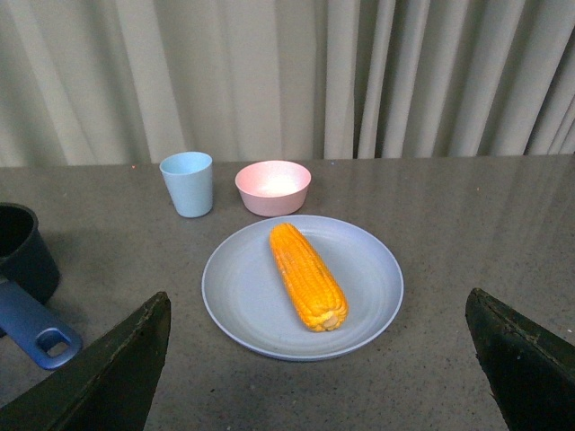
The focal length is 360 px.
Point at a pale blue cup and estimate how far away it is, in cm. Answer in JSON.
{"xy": [196, 179], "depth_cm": 50.9}
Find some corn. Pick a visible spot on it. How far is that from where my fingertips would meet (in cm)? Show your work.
Where the fingertips would meet: at (315, 300), depth ≈ 10.0 cm
Corn: at (318, 298), depth ≈ 34.8 cm
Ahead = object depth - fingertip depth = 34.8 - 10.0 = 24.8 cm
Right of the fingertips ≈ 2.2 cm
Down from the fingertips ≈ 5.4 cm
Straight-line distance = sqrt(ahead^2 + right^2 + down^2) = sqrt(24.8^2 + 2.2^2 + 5.4^2) = 25.5 cm
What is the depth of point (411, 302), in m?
0.402
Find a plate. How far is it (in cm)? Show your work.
Position in the image: (246, 300)
Edges: (202, 288), (402, 288)
Span in pixels = 402 - 202 = 200 px
Physical span ≈ 21.5 cm
Distance = focal length * physical span / span in pixels = 360 * 21.5 / 200 = 38.7 cm
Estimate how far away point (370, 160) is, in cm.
71.5
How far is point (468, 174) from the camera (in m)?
0.658
